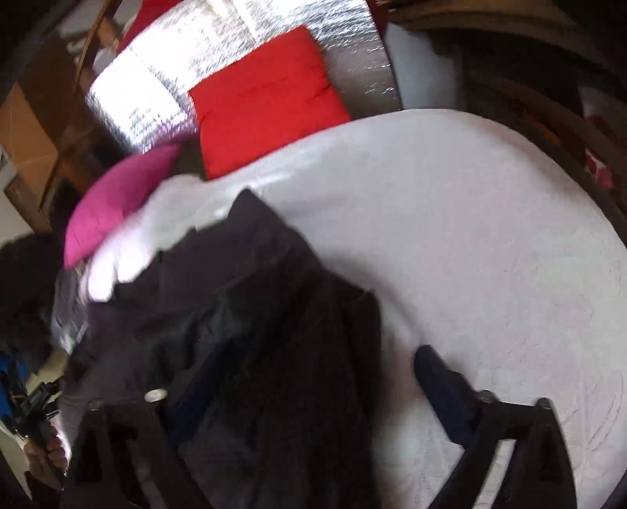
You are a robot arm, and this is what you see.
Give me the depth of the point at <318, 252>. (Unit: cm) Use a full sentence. From where the picture was taken, the point at <318, 252> is about 22.3 cm away.
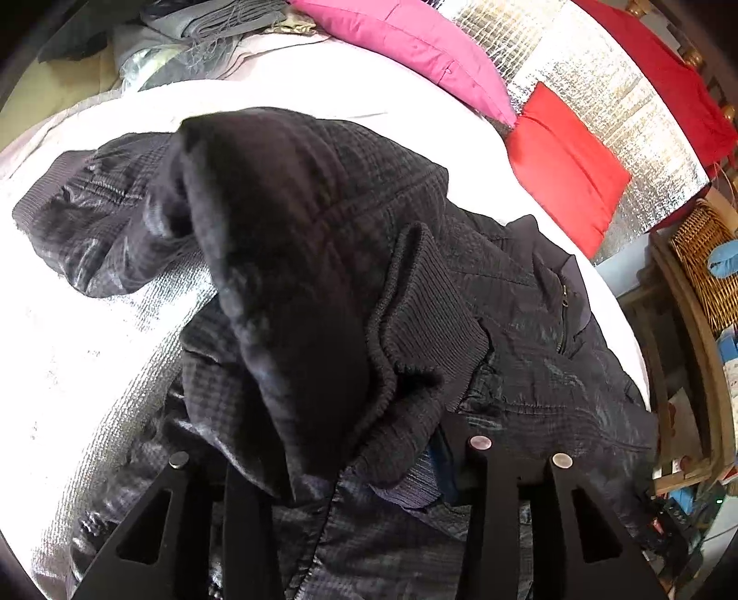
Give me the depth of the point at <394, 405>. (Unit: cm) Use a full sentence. From where the picture was taken, the point at <394, 405> is about 8.6 cm away.
